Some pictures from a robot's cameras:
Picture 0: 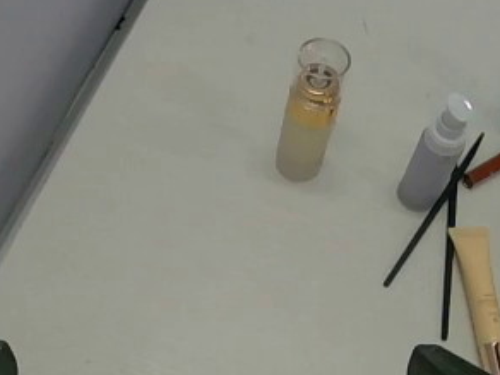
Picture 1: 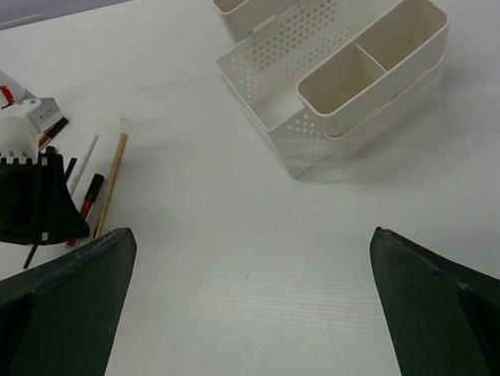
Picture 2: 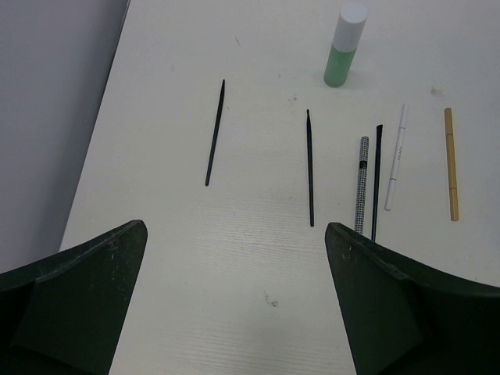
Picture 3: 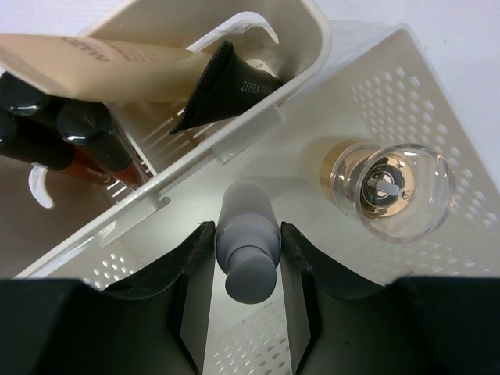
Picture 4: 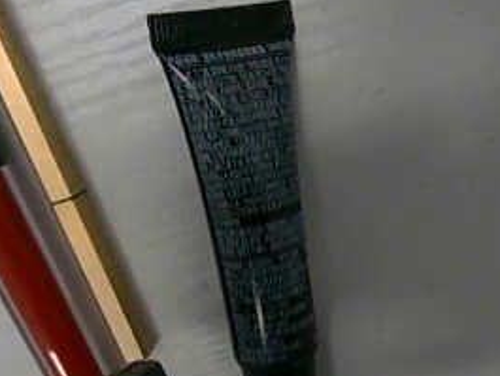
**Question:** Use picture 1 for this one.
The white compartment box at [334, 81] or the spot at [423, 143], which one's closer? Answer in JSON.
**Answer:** {"estimate": "white compartment box at [334, 81]"}

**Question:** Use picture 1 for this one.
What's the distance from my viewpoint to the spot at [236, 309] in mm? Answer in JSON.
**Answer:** {"estimate_mm": 401}

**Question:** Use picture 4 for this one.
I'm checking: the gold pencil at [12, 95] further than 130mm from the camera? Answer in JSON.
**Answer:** {"estimate": true}

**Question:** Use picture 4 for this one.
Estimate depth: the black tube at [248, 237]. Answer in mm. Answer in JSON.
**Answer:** {"estimate_mm": 146}

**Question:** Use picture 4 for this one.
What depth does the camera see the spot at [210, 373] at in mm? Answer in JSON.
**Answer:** {"estimate_mm": 174}

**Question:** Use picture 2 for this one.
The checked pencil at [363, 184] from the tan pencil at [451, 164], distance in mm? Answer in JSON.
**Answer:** {"estimate_mm": 113}

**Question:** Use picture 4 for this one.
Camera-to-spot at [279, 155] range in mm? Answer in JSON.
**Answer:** {"estimate_mm": 147}

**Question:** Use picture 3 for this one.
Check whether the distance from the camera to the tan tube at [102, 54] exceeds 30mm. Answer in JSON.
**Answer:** {"estimate": true}

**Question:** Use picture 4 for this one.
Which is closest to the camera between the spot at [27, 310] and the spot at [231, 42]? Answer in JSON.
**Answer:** {"estimate": "spot at [231, 42]"}

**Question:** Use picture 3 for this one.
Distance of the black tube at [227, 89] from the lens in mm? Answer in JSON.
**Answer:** {"estimate_mm": 86}

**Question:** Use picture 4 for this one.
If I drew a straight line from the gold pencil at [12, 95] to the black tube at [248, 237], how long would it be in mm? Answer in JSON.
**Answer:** {"estimate_mm": 55}

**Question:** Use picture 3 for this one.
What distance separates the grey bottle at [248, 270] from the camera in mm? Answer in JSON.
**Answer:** {"estimate_mm": 108}

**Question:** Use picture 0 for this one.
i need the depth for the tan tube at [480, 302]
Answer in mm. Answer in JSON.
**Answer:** {"estimate_mm": 475}

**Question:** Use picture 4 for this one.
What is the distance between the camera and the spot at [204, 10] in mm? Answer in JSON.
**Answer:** {"estimate_mm": 142}

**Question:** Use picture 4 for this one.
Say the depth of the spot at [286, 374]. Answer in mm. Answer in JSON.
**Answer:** {"estimate_mm": 154}

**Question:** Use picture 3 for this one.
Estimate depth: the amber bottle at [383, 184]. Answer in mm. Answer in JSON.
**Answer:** {"estimate_mm": 119}

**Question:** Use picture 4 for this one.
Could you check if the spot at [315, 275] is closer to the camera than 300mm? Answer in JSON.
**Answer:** {"estimate": true}

